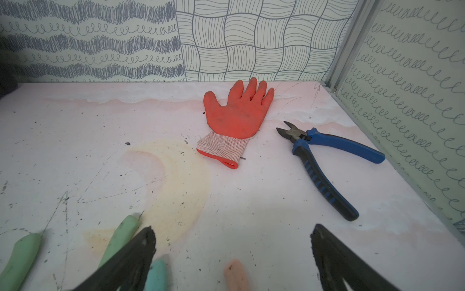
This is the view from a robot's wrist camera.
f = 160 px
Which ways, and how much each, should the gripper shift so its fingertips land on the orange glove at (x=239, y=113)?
13 mm to the right, 5 mm up and 210 mm forward to reach the orange glove at (x=239, y=113).
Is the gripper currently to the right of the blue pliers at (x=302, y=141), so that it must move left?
no
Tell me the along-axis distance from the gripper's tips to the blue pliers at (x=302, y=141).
Approx. 150 mm.
